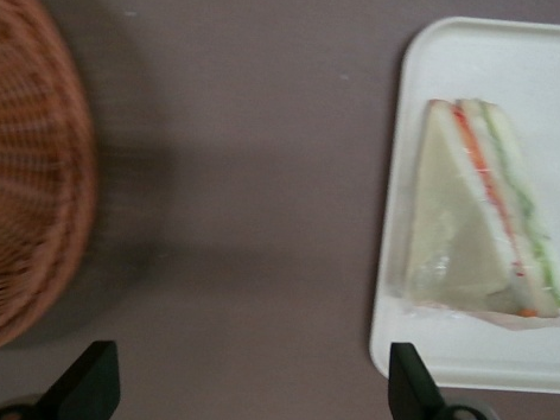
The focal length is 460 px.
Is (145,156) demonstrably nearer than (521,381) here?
Yes

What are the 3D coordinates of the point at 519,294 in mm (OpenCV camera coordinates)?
(132, 47, 251)

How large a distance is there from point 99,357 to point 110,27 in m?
0.244

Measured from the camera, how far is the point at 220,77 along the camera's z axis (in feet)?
1.024

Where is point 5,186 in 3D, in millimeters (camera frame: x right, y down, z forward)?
(-188, -16, 318)

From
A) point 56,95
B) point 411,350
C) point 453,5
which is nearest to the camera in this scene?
point 411,350

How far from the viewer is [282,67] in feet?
1.015

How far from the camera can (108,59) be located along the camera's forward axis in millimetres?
310

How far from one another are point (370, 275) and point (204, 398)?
0.541ft

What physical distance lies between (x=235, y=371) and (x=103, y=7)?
0.918 feet

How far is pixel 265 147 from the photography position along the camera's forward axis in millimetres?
323

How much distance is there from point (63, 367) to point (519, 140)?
1.251ft

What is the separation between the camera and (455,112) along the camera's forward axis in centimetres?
30.5

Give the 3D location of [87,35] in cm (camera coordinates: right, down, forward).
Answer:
(-12.9, -11.7, 30.7)

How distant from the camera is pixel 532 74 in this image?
0.304 m

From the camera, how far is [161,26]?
0.305 metres

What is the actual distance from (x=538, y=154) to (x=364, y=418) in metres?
0.241

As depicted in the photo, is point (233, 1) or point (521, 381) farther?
point (521, 381)

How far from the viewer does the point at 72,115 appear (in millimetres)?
262

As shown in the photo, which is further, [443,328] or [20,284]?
[443,328]

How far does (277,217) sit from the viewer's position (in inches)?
13.17

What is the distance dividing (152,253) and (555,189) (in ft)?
0.969

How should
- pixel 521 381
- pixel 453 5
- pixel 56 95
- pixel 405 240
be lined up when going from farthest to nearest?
pixel 521 381 > pixel 405 240 > pixel 453 5 > pixel 56 95
